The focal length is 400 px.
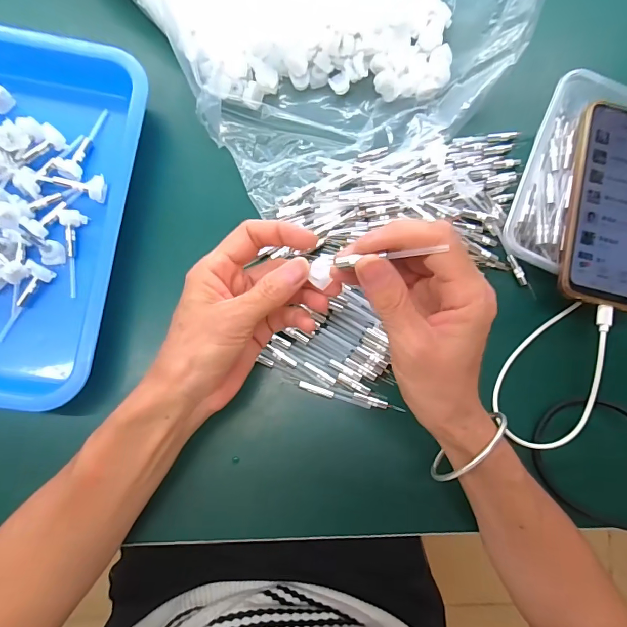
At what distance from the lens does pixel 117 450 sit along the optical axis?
0.239 meters

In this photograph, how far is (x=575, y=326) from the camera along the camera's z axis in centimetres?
32.3

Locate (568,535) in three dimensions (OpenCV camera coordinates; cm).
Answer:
(17.4, 15.2, 24.9)

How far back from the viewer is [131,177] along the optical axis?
328mm

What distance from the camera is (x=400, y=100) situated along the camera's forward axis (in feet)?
1.246

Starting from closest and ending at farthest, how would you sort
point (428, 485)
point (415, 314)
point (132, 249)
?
point (415, 314), point (428, 485), point (132, 249)

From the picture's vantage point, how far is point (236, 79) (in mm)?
367

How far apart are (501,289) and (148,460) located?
0.305 meters

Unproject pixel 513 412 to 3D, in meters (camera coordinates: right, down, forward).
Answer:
(0.165, 0.083, 0.316)

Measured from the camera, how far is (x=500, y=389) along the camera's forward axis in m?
0.322

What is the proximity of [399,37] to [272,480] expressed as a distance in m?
0.389

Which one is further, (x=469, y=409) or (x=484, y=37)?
(x=484, y=37)

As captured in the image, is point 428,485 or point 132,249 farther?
point 132,249

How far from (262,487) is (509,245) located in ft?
0.908

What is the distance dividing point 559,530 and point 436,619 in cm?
26.6

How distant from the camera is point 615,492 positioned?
1.014 feet

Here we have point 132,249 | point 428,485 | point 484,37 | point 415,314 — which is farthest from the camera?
point 484,37

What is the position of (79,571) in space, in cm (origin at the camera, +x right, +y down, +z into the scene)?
(-15.2, 16.9, 24.9)

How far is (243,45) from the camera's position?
365 mm

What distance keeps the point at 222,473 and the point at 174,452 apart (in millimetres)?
56

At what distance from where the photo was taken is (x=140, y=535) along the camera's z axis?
0.910ft

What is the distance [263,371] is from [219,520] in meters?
0.119

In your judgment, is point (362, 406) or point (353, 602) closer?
point (362, 406)
